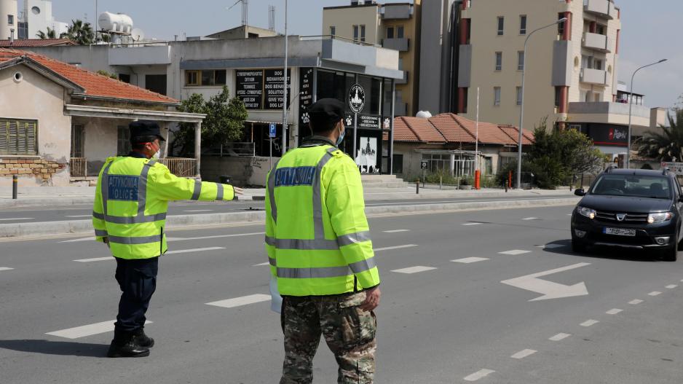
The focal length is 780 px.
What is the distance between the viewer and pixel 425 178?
161ft

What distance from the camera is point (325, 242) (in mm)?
3986

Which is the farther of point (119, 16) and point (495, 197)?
point (119, 16)

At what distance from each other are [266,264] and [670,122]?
72272 mm

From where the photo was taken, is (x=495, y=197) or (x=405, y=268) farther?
(x=495, y=197)

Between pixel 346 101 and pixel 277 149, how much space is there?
4.77 m

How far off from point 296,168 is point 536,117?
6680 cm

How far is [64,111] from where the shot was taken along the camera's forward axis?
1162 inches

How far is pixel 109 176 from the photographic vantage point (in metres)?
6.15

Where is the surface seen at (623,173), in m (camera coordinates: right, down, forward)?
(5.45, -0.37, 15.05)

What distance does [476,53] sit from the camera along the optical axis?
69875 millimetres

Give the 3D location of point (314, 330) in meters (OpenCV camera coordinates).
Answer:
(-0.14, 0.73, 4.12)

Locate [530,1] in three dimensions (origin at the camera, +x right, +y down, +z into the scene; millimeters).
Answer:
(16190, -16284, 66750)

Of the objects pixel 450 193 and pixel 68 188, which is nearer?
pixel 68 188

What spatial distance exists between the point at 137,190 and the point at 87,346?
1.44 m

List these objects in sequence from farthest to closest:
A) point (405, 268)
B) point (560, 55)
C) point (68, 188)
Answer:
point (560, 55) > point (68, 188) > point (405, 268)

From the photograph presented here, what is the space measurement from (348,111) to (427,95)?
3400cm

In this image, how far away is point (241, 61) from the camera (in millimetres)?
40375

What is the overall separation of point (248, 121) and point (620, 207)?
26.6 m

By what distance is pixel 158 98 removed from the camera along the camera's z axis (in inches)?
1351

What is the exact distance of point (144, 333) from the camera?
21.5 feet

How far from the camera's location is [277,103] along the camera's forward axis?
3994 centimetres

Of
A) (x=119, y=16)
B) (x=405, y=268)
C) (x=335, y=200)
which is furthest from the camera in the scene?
(x=119, y=16)
